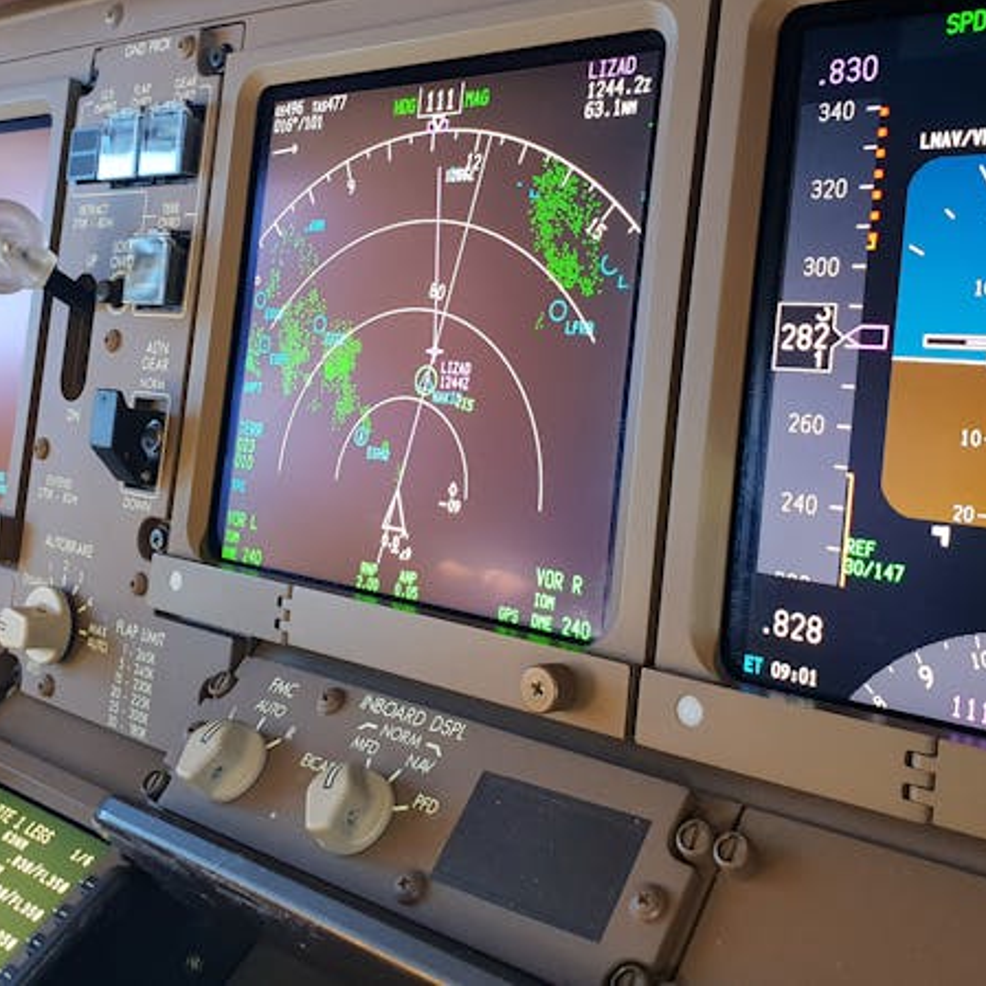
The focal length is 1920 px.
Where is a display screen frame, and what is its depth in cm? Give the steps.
Location: (648, 365)
Endpoints: (385, 668), (536, 3)
Size in the image = sqrt((536 - 385)^2 + (668 - 3)^2) = 682 px
Actual size ≈ 22.7 cm
Distance = focal length * actual size / size in the image = 1920 * 22.7 / 682 = 63.9 cm
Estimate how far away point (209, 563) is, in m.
0.72
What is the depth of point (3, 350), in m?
0.85
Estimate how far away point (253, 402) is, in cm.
72.2
